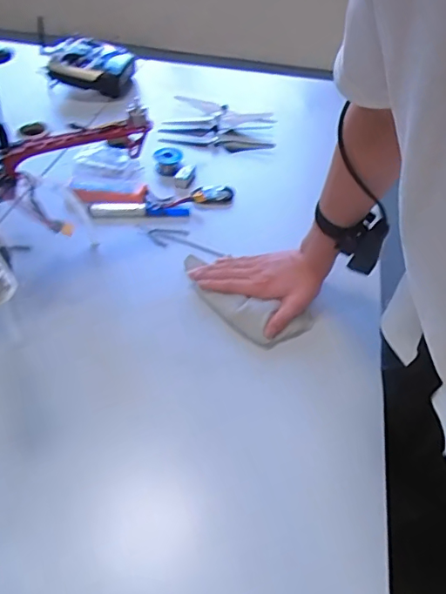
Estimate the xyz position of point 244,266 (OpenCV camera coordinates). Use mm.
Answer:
(31, -48, 684)

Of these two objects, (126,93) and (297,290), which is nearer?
(297,290)

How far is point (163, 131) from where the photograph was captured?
0.992 meters

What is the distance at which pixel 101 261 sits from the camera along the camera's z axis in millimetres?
742

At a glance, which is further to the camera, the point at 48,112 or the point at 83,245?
the point at 48,112

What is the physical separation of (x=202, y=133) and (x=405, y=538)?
79.2 cm

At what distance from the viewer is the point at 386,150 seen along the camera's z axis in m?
0.475

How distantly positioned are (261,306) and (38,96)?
0.822 metres

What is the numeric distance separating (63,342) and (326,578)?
1.264 ft

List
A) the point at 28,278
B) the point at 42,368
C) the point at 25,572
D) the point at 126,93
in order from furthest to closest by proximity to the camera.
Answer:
1. the point at 126,93
2. the point at 28,278
3. the point at 42,368
4. the point at 25,572

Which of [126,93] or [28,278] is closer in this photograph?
[28,278]

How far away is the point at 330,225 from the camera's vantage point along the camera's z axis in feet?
1.915

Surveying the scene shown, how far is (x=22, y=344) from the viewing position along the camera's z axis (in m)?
0.626

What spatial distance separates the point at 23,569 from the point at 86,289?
328mm

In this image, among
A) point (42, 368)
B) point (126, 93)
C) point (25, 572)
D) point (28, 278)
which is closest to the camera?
point (25, 572)

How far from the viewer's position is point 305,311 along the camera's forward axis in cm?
65.8

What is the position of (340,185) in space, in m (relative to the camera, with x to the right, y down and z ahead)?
(0.129, -0.126, 0.530)

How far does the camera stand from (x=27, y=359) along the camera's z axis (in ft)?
2.014

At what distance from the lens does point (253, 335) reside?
2.081ft

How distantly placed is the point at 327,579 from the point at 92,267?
48.0 centimetres

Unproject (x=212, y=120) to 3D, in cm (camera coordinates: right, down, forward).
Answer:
(-2.1, -38.2, 102.2)

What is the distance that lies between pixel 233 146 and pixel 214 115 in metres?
0.129

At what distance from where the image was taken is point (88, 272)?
0.724 metres
